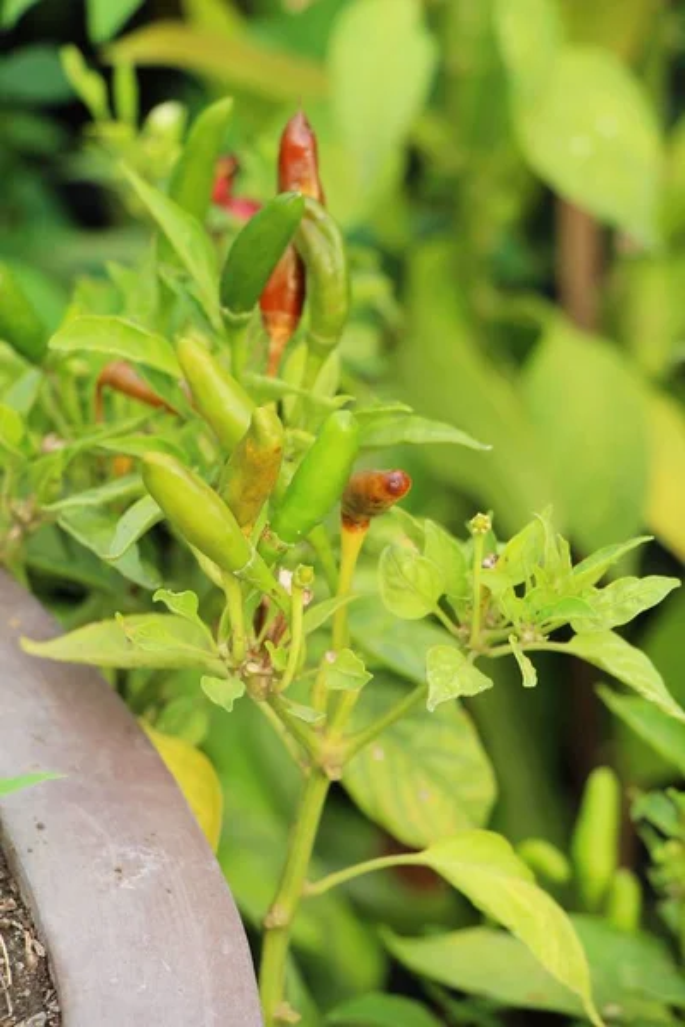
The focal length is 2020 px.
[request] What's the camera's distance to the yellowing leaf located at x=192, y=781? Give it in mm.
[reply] 397 millimeters
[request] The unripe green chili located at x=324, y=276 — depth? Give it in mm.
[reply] 382 millimeters
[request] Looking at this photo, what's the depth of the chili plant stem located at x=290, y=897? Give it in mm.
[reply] 374 millimeters
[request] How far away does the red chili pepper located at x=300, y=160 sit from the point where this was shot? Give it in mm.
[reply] 391 millimeters
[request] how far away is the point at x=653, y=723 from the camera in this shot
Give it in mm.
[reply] 423 millimeters
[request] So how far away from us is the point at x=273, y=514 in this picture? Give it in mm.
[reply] 348 millimeters
